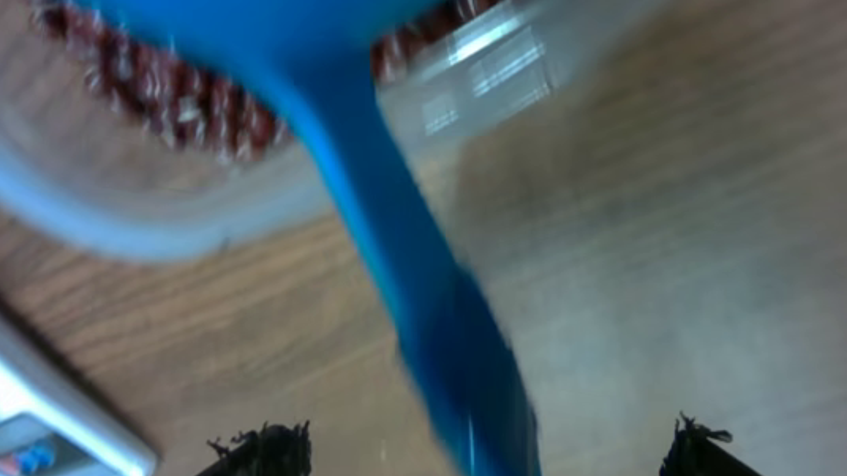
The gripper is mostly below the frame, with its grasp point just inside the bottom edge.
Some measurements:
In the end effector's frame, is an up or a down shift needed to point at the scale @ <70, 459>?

The gripper should go down.

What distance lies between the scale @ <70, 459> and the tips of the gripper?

That's about 25.0 cm.

